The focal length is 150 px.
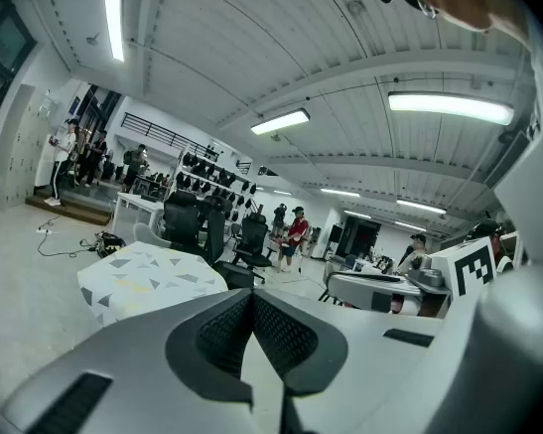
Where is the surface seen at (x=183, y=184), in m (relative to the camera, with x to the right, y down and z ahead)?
(-1.726, -0.646, 2.611)

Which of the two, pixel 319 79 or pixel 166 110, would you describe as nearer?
pixel 319 79

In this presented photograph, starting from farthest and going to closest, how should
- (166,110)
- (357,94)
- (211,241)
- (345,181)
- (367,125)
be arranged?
(345,181), (166,110), (367,125), (357,94), (211,241)

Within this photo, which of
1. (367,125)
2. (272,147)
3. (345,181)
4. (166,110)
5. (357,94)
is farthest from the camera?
(345,181)

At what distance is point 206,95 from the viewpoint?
2.138 meters

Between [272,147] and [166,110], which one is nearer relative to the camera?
[166,110]

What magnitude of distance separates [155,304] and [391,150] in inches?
136.00

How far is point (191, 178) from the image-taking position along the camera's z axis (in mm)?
2715

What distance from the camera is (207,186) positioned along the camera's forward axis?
295.3cm

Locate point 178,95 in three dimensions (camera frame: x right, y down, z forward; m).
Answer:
(-1.831, -2.467, 2.174)

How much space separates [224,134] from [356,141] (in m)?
3.079

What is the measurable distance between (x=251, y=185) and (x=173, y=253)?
3087 mm

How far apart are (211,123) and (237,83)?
170.7cm

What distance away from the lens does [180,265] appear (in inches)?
28.96

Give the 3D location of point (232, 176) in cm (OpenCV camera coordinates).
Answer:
(-88.9, -94.8, 332.3)

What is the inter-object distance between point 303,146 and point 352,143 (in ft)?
3.634

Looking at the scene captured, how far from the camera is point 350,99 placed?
1559mm

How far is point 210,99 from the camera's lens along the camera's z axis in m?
2.256

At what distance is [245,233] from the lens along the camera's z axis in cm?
252.7

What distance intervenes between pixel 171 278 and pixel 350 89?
98.41 inches

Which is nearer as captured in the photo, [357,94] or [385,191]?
[357,94]

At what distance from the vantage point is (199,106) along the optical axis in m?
2.529

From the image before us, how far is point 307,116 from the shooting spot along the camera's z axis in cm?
169.8
